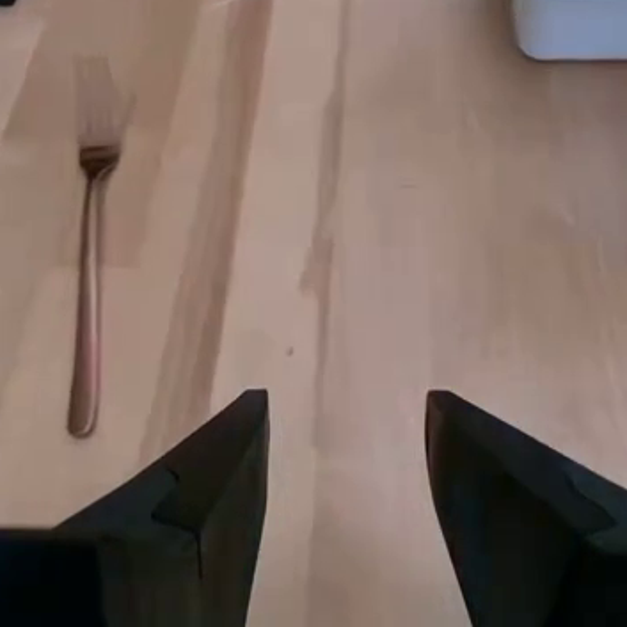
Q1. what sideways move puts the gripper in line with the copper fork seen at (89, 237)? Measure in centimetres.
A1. 11.3 cm left

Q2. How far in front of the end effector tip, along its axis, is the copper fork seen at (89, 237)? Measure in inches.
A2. 7.2 in

